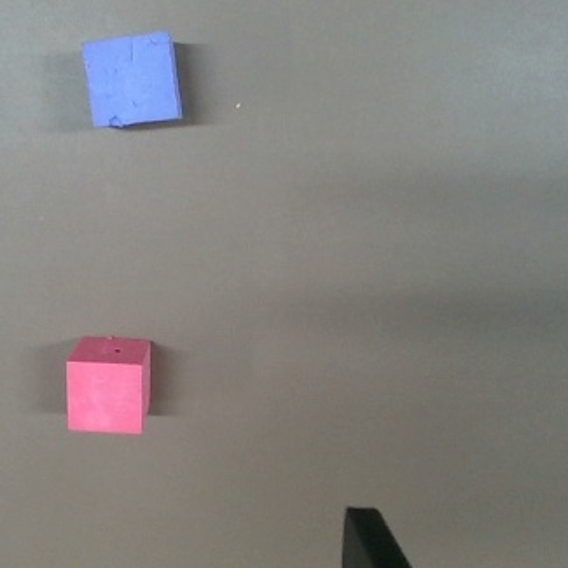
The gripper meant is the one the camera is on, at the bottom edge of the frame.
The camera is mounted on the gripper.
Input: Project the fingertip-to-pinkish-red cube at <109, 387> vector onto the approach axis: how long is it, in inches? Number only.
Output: 14.3
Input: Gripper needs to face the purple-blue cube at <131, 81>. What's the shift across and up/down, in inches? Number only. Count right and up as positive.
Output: [-1.1, 7.1]
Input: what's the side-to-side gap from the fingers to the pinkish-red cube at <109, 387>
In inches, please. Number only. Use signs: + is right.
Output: -2.0
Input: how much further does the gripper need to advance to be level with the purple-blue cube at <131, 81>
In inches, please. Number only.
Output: 12.8
